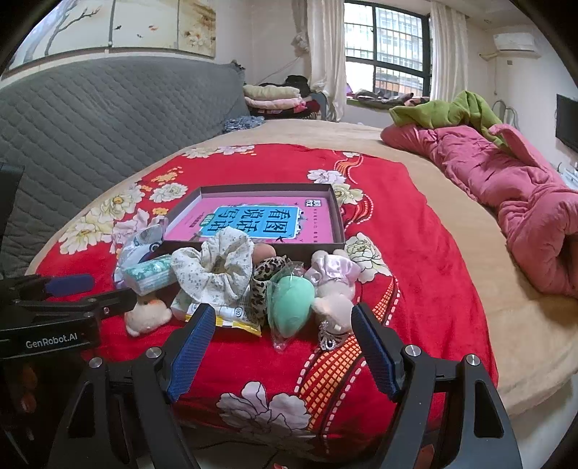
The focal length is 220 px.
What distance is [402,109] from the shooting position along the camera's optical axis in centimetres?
82.0

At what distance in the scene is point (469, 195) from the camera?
21.56 inches

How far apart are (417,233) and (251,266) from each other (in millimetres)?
304

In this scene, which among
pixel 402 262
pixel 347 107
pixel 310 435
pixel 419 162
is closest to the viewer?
pixel 310 435

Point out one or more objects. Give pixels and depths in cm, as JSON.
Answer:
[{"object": "mint sponge", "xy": [290, 305], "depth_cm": 19.6}, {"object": "pink plush", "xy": [334, 285], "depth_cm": 22.5}]

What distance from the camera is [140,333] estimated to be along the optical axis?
206 millimetres

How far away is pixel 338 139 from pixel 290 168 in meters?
0.568

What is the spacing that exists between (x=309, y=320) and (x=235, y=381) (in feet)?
0.319

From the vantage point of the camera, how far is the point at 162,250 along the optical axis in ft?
0.984

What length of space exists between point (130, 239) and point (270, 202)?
0.910 ft

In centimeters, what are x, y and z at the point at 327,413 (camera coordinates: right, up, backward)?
(3.9, -15.4, -16.1)

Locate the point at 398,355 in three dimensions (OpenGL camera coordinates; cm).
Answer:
(4.5, -4.3, -7.2)

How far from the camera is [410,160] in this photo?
2.568ft

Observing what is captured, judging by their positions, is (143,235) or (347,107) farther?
(347,107)

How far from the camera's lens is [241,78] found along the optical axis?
1531mm

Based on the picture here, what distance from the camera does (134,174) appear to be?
70.0 centimetres

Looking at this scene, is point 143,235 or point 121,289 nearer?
point 121,289

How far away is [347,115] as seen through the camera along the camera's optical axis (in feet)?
7.911
